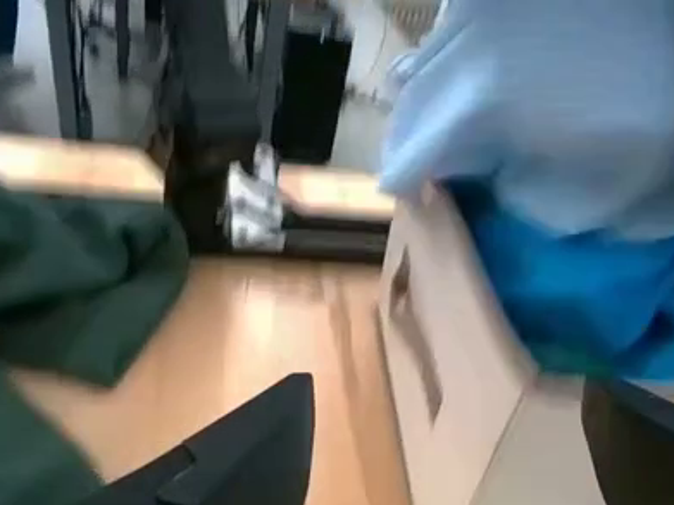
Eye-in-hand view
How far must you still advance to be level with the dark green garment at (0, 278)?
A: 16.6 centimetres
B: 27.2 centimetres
B: 27.2 centimetres
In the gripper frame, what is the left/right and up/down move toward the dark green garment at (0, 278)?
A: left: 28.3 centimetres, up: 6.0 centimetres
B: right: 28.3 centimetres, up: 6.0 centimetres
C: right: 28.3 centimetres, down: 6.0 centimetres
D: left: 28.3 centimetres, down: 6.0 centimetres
D: left: 28.3 centimetres, down: 6.0 centimetres
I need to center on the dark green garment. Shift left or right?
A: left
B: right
A: left
